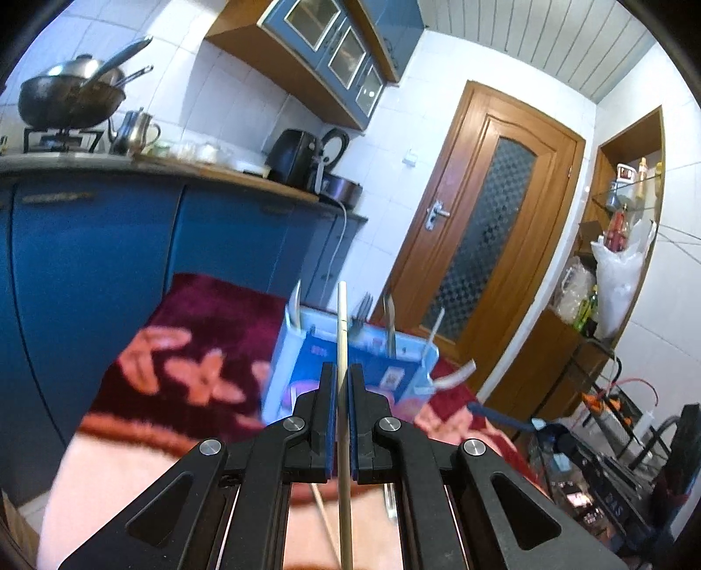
Q1. the spot at column 369, row 268 further than 1.2 m from cam
[A] Yes [B] No
A1. A

Q2. which one is more distant the spot at column 492, row 295 or the spot at column 220, row 236
[A] the spot at column 492, row 295 [B] the spot at column 220, row 236
A2. A

Q3. the spot at column 505, row 470 vs the spot at column 492, row 120, which is further away
[A] the spot at column 492, row 120 [B] the spot at column 505, row 470
A3. A

